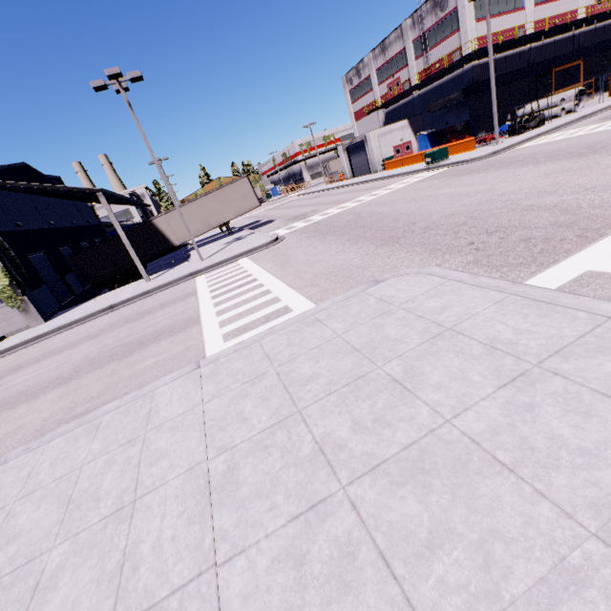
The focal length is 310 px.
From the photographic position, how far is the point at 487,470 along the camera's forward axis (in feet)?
8.45

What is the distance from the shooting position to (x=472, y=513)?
233cm

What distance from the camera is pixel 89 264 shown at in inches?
944

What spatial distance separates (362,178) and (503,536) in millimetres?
42891

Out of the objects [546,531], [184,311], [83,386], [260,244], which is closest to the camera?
[546,531]

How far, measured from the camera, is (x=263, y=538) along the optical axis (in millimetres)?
2662

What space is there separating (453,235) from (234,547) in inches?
359

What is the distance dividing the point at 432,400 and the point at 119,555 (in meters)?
3.52

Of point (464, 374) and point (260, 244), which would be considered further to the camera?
point (260, 244)

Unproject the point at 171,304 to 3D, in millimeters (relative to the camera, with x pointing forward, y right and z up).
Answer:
(12617, -5540, 59)

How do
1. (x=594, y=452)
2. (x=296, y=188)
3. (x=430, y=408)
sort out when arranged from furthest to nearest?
1. (x=296, y=188)
2. (x=430, y=408)
3. (x=594, y=452)

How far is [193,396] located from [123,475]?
56.3 inches

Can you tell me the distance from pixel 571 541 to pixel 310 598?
1.80 meters

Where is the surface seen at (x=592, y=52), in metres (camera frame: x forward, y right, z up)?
(34.78, 32.66, 28.86)

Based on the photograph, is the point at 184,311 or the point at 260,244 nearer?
the point at 184,311

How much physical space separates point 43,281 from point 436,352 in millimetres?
23441

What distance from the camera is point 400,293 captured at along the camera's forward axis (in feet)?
20.0

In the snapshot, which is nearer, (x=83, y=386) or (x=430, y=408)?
(x=430, y=408)

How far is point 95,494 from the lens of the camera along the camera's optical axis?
12.4 ft

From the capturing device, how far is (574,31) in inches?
1359

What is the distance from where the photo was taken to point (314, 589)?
222cm

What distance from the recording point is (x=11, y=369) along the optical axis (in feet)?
37.3

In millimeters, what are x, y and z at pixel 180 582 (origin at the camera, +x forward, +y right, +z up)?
(2547, -1039, -2312)
